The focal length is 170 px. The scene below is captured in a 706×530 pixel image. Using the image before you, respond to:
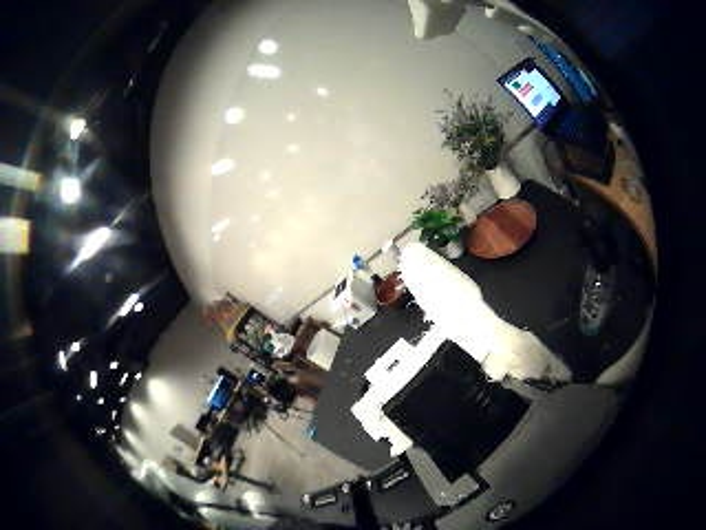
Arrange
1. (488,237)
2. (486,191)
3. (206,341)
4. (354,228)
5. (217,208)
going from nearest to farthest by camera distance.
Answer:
(488,237), (486,191), (354,228), (217,208), (206,341)

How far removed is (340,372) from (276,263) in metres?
0.985

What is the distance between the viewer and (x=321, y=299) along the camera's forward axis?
1.439 m

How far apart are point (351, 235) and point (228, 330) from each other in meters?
2.056

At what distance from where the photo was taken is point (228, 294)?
7.189 feet

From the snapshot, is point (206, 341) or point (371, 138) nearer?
point (371, 138)

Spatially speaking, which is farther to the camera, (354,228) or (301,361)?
(301,361)

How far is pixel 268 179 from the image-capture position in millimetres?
863

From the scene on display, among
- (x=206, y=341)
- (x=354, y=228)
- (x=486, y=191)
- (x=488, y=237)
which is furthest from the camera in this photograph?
(x=206, y=341)

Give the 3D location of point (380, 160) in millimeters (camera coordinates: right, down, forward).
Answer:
(128, -443, 644)

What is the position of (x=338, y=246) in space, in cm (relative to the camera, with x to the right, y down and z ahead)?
(-7.5, -9.9, 100.8)

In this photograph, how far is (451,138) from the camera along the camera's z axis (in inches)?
16.89

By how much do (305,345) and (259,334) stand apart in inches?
17.16

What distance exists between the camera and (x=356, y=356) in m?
0.682

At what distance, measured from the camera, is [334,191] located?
0.799m

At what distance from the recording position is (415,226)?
1.974 feet

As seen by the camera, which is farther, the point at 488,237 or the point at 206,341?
the point at 206,341

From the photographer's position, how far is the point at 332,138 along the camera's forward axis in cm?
63.7

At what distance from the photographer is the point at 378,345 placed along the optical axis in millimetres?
624

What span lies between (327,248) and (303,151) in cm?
57.7

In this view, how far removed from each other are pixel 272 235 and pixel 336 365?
3.103ft

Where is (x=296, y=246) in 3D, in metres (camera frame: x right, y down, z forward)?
(-0.375, -0.112, 1.118)

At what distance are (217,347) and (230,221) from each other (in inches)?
205.63
